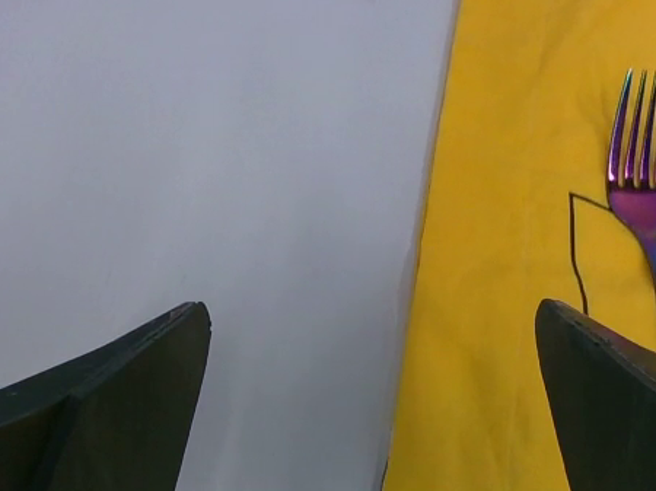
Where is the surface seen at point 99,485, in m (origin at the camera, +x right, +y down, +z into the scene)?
(-0.037, 0.039, 0.095)

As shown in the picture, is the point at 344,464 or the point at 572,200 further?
the point at 572,200

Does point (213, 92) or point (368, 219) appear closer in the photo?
point (368, 219)

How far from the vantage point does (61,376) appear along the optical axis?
98 mm

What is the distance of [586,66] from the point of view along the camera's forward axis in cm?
26.2

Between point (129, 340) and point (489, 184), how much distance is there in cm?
16.8

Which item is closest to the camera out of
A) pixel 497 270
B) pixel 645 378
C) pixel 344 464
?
pixel 645 378

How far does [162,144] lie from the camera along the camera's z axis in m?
0.25

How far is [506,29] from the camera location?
10.71 inches

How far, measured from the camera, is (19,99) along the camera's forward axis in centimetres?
26.2

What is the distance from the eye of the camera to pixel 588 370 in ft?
0.36

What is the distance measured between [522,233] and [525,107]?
0.06m

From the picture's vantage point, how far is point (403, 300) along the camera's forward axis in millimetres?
220

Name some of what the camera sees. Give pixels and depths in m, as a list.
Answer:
- fork (646, 194): 0.234 m

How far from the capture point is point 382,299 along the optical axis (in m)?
0.22

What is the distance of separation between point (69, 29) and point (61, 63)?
0.02 meters

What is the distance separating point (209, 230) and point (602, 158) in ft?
0.57

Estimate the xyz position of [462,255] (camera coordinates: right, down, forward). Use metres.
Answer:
(0.054, 0.004, 0.225)
